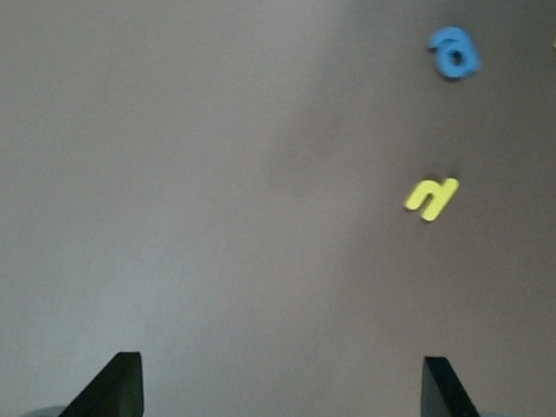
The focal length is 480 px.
[INFO] camera range to the spot at pixel (387, 304): 13.4 inches
[INFO] spatial distance the spot at pixel (277, 99) to the spot at pixel (468, 76): 5.2 inches
[INFO] the spot at pixel (470, 93) camera distance: 12.4 inches
[INFO] depth of the spot at pixel (77, 261): 13.5 inches
[INFO] the spot at pixel (277, 99) z distance from camera: 12.6 inches
[INFO] direct distance the spot at pixel (34, 65)–the spot at pixel (77, 261): 5.3 inches
[INFO] range the spot at pixel (470, 93) to the spot at pixel (456, 82): 0.5 inches
